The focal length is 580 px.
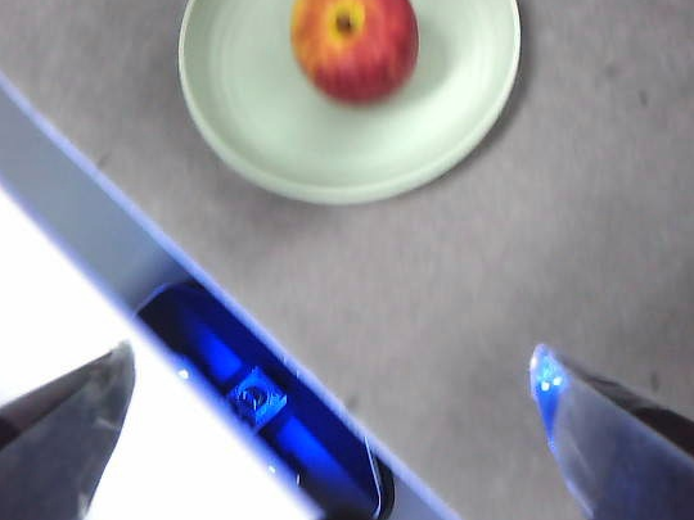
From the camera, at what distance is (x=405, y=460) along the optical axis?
320 mm

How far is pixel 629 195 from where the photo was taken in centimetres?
33.2

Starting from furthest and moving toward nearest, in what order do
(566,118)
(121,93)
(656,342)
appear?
(121,93) → (566,118) → (656,342)

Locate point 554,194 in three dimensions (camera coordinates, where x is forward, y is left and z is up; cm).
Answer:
(33.6, -11.9, 3.8)

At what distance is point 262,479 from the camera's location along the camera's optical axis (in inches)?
12.74

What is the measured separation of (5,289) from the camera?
0.35m

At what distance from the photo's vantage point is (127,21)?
1.240 feet

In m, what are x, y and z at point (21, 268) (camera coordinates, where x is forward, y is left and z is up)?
(0.357, 0.201, -0.006)

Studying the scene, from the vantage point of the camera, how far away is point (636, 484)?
9.8 cm

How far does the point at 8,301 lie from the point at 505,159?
312mm

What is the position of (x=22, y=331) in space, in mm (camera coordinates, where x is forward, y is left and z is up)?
(350, 196, -43)

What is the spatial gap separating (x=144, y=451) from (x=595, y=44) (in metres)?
0.36

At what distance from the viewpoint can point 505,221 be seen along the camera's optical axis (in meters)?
0.34

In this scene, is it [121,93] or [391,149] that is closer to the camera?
[391,149]

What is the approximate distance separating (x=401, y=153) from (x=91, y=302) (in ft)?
0.68

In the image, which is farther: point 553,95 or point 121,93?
point 121,93

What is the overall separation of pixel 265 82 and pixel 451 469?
25.2 centimetres

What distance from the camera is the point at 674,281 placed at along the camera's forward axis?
0.32m

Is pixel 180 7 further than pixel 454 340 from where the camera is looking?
Yes

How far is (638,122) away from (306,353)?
233mm

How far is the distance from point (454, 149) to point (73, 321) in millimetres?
247

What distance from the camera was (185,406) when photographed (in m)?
0.33

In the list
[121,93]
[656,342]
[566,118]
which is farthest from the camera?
[121,93]
